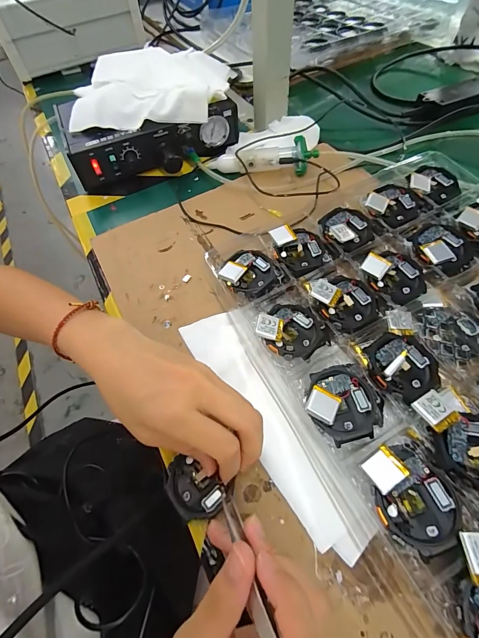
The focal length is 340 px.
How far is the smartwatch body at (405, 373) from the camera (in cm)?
26.5
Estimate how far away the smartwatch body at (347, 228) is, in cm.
34.9
